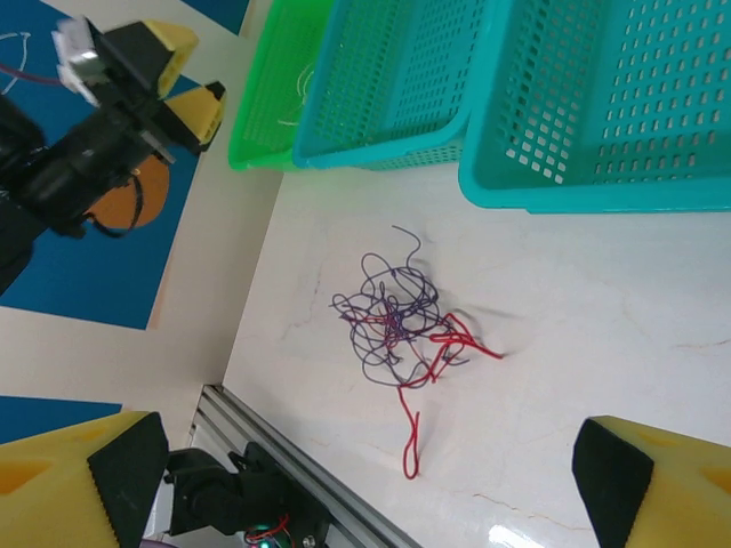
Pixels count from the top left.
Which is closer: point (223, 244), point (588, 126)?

point (588, 126)

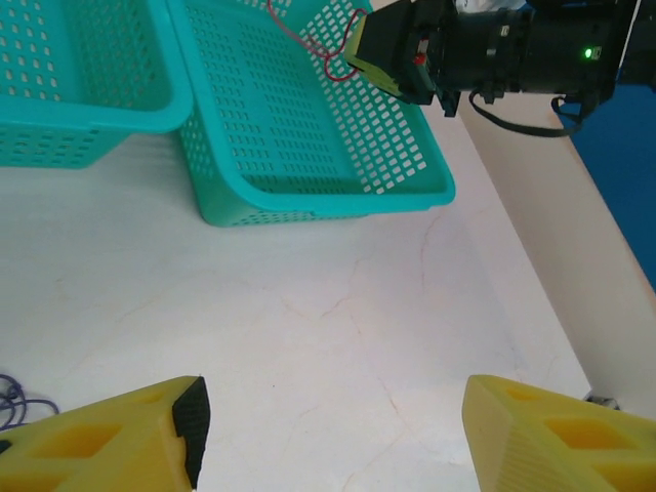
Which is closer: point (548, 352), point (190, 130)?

point (190, 130)

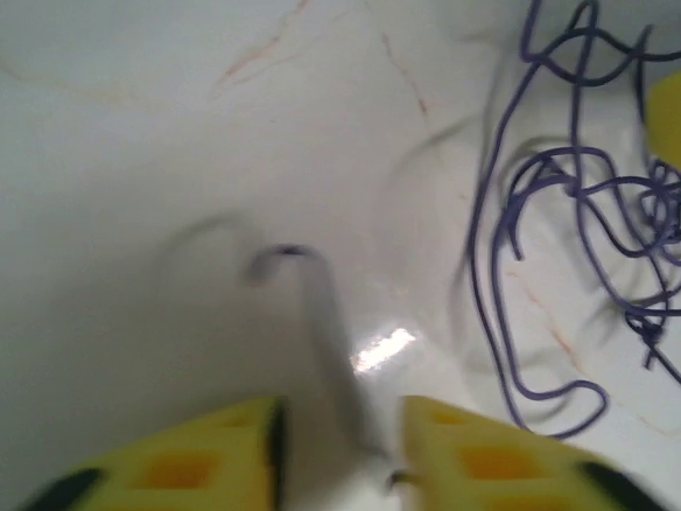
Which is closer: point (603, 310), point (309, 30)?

point (309, 30)

